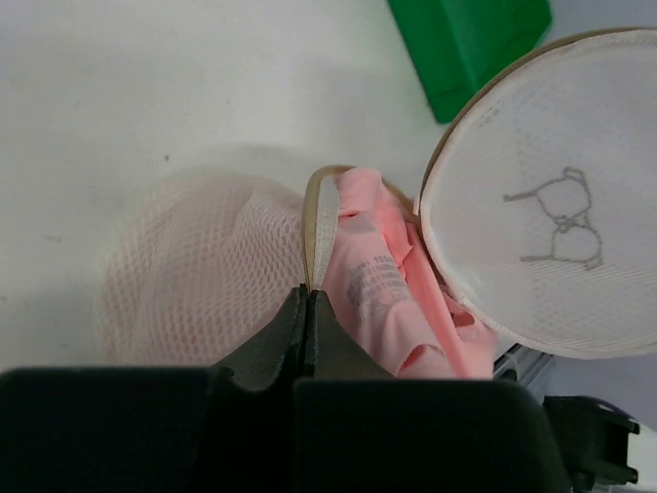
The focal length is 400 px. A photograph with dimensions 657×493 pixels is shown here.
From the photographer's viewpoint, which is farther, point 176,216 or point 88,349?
point 176,216

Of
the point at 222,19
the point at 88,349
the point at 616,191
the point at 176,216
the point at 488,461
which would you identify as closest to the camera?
the point at 488,461

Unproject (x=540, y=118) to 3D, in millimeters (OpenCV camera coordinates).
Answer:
(98, -60, 182)

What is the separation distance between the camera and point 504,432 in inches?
1.19

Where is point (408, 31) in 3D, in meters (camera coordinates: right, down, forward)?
(0.086, -0.231, 0.423)

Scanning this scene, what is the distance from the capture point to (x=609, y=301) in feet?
0.661

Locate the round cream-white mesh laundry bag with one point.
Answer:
(544, 257)

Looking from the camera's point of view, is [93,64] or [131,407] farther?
[93,64]

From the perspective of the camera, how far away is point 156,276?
221 millimetres

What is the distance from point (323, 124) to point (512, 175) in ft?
0.610

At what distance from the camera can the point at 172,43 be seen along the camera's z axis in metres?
0.249

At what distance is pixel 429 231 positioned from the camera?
0.213 m

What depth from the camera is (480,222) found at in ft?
0.693

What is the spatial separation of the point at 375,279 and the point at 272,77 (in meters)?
0.209

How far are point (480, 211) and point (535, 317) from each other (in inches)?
2.60

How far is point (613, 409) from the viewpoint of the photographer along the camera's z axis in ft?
1.554

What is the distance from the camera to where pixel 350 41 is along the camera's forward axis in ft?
1.219

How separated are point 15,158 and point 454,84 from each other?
395 mm
